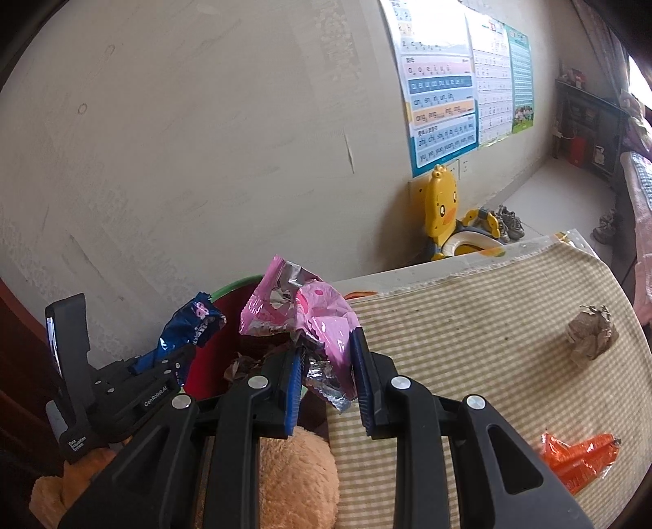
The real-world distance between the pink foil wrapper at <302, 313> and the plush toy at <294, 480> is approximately 174 millimeters.
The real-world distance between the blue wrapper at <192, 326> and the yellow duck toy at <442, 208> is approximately 675 millimeters.
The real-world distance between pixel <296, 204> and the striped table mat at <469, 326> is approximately 405 millimeters.
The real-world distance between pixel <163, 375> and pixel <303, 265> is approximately 485 millimeters.
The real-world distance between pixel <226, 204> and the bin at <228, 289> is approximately 163 millimeters.
